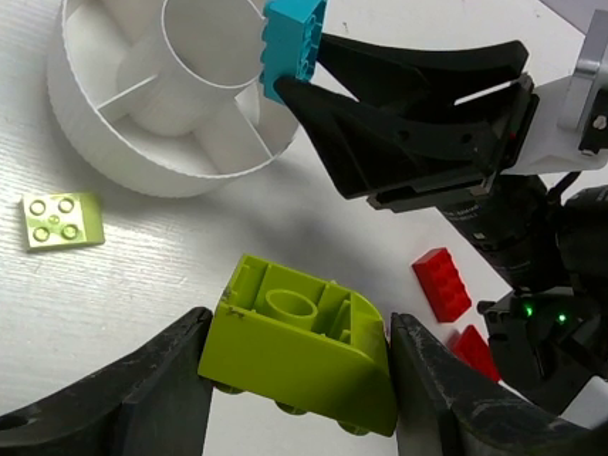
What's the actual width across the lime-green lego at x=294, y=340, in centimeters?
I'd estimate 3.9 centimeters.
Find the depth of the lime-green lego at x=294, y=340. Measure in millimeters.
Roughly 118 millimeters from the viewpoint.
